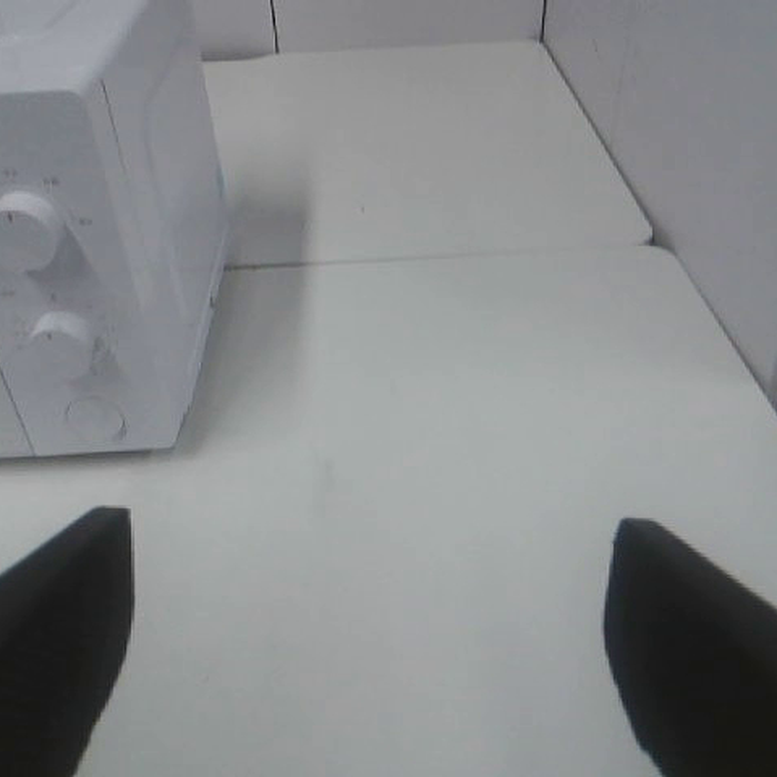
- the microwave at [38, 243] lateral offset from the fingertips: Left by 6.8 in
- the microwave forward distance from tips along the gripper's pointing direction: 12.6 in
